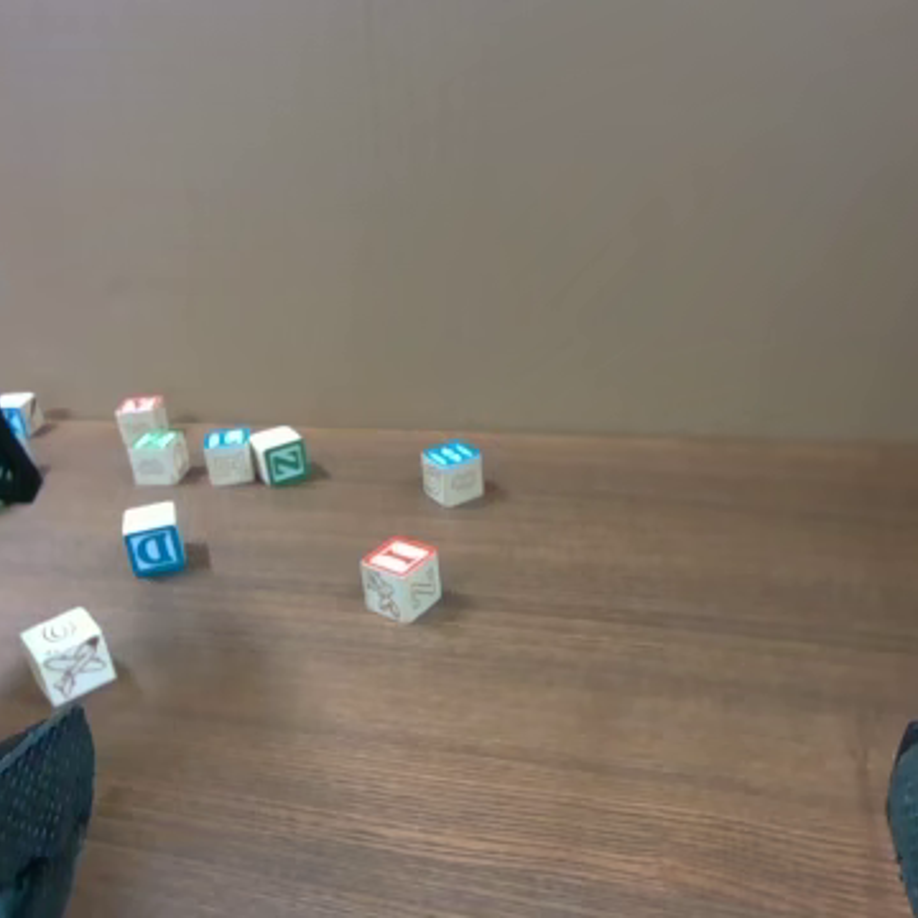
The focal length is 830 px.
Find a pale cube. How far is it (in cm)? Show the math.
Location: (72, 664)
Endpoints: (53, 620), (84, 693)
Apparent span = sqrt((84 - 53)**2 + (693 - 620)**2) = 79 px
Real span ~ 3.7 cm
Depth = focal length * real span / apparent span = 830 * 3.7 / 79 = 38.9 cm
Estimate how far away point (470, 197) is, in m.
0.570
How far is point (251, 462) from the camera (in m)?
0.582
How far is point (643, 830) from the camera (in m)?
0.301
